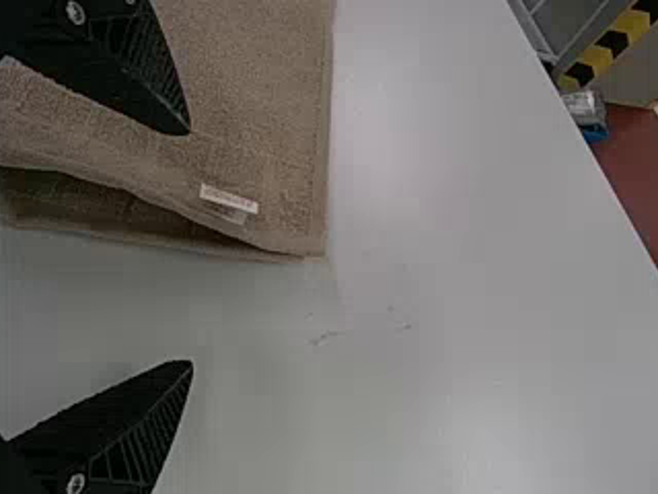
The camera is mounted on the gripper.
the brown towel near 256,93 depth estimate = 28.8 cm
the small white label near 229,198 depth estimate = 22.3 cm
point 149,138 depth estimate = 24.5 cm
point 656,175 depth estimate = 212.5 cm
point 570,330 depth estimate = 30.0 cm
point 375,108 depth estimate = 33.2 cm
